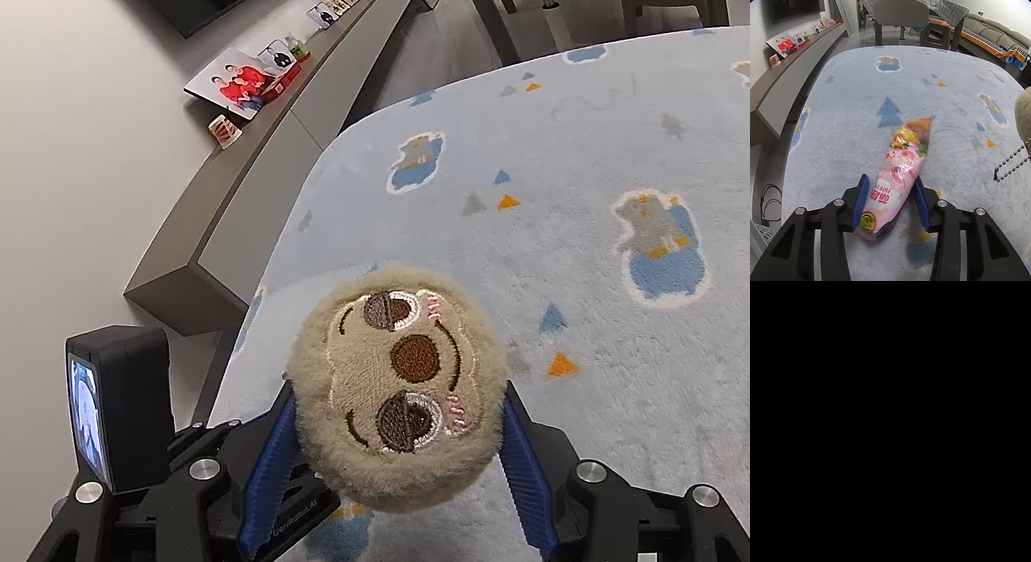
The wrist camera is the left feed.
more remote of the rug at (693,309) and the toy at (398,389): The rug.
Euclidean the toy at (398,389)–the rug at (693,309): 16.8 cm.
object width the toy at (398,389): 5.9 cm.
